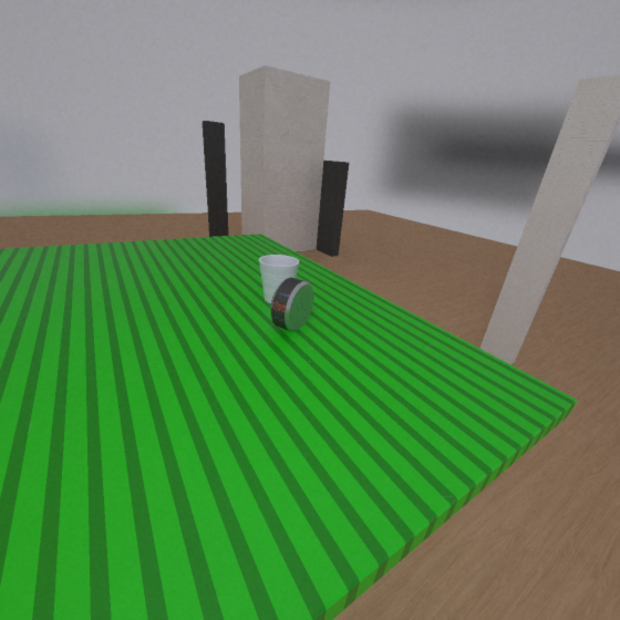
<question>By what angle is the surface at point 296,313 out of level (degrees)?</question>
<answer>90 deg</answer>
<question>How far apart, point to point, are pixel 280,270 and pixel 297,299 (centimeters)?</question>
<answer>11 centimeters</answer>
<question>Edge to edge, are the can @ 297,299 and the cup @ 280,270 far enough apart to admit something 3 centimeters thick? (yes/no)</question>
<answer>yes</answer>
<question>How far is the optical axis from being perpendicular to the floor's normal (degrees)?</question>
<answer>26 deg</answer>
